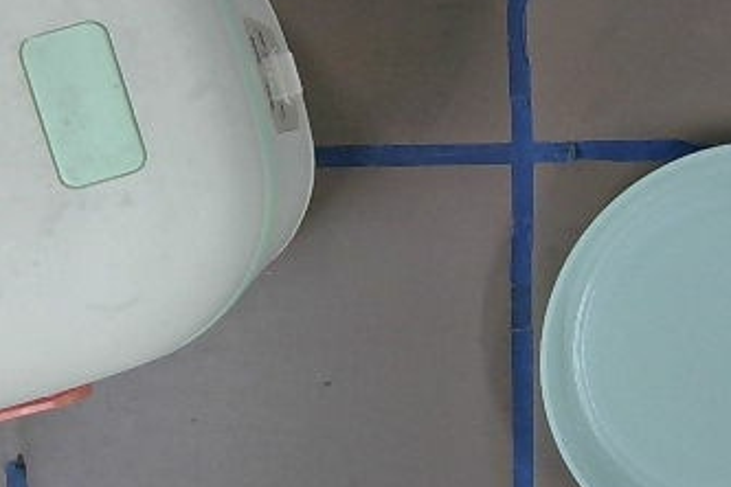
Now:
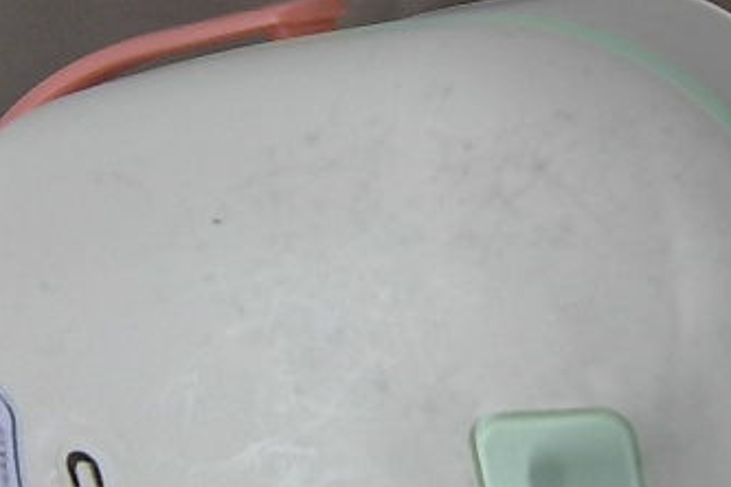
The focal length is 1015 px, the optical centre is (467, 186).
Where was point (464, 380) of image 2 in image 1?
[11, 19]
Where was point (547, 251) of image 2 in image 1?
out of view
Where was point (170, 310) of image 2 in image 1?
out of view
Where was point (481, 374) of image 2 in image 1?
[21, 13]
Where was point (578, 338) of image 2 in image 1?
out of view
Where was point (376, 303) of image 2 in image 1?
out of view
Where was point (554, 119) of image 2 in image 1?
out of view
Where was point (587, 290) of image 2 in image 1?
out of view
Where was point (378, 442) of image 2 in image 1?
out of view
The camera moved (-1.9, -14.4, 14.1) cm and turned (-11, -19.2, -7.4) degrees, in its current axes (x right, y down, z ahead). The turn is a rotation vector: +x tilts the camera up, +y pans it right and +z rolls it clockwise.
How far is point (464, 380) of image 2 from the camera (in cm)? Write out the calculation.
Same point in image 1: (11, 19)
Lens distortion: small
With the camera's turn undone = (11, 19) rotated by (11, 19.2, 7.4) degrees = (401, -203)
Shift in y = -203 − 380 = -583 px
Pixels from centre = -203 − 186 = -389 px
Depth = (focal length × move down − pixels from centre × move ahead) ÷ shift = (1015 × (-14.4) − (-389) × 14.1) ÷ (-583) = (-14616 − (-5484.9)) ÷ (-583) = -9131.1 ÷ (-583) = 15.7 cm
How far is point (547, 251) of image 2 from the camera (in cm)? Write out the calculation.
Same point in image 1: out of view, so can't triangulate
Depth ≈ 14.9 cm
